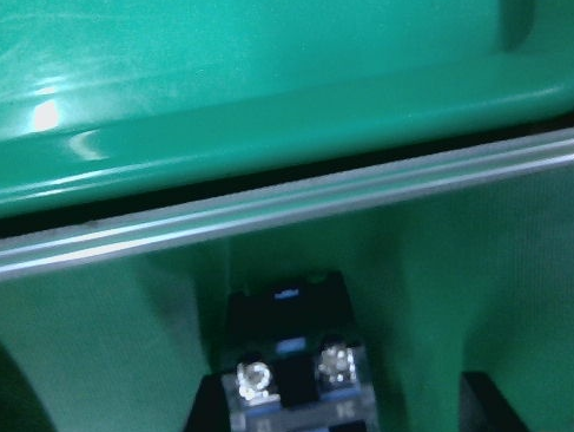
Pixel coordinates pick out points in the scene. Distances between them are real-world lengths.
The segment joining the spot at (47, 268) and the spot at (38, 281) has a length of 5 mm.
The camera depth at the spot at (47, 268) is 138 mm.
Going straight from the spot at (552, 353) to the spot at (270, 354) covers 83 mm.
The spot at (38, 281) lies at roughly 139 mm from the camera.
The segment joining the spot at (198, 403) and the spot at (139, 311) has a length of 27 mm.
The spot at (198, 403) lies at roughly 138 mm from the camera.
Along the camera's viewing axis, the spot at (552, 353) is 151 mm out.
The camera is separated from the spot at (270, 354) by 121 mm.
